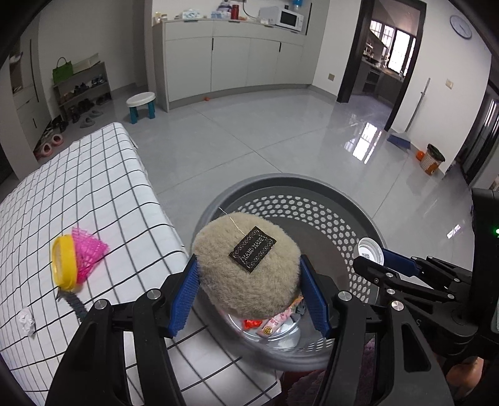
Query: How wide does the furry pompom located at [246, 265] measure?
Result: 6.0 cm
